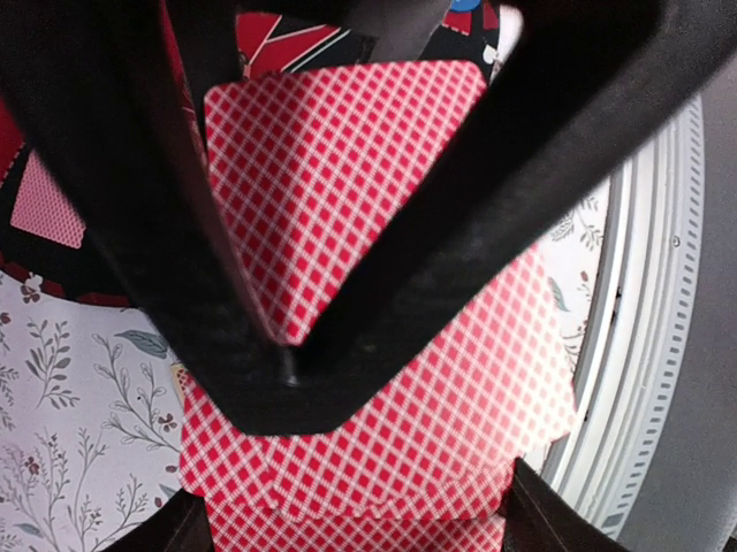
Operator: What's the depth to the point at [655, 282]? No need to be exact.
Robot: 27 cm
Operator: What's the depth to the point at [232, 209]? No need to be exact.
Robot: 7 cm
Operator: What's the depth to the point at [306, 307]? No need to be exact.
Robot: 7 cm
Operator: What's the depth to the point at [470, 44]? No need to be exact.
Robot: 24 cm
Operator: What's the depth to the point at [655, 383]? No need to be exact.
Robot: 27 cm
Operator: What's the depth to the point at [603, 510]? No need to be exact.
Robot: 27 cm
